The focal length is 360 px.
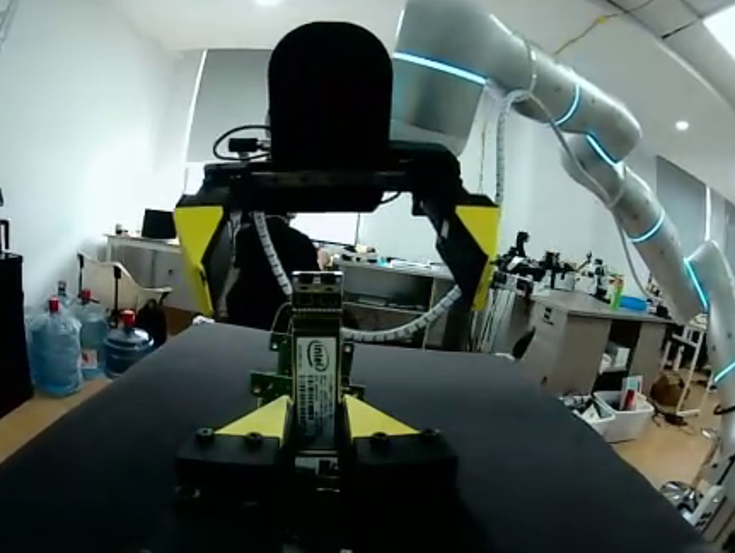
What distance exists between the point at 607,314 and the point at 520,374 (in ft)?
5.285

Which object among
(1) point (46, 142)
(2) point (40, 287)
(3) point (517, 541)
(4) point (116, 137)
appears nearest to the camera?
(3) point (517, 541)

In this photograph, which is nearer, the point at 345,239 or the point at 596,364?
the point at 596,364

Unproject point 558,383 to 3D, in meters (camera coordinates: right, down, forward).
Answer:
(1.136, 0.619, 1.829)

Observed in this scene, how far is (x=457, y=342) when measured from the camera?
296.2 centimetres

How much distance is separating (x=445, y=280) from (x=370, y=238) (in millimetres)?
743

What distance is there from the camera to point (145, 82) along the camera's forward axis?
232.9 cm

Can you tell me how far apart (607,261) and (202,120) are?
12.828 ft

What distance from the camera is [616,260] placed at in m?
2.589

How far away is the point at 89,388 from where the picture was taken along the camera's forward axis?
53.75 inches

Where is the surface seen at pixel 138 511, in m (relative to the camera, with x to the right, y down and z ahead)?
(-0.170, 0.190, 0.194)

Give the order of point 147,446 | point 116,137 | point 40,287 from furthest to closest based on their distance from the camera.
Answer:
point 116,137, point 40,287, point 147,446

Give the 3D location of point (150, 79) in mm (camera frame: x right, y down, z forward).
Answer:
(-1863, -1763, 2399)

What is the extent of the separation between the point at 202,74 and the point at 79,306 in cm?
248.5

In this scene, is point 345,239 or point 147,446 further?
point 345,239

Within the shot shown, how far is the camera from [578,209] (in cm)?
302.8

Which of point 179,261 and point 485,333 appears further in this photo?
point 179,261

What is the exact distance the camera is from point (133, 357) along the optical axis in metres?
1.325

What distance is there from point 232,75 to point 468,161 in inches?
91.65

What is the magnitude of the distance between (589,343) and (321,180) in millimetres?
2165

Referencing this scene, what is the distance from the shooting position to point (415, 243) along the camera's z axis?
10.178ft

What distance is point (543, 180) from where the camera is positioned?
302.4 cm

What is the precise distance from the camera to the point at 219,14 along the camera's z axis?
206.9 centimetres
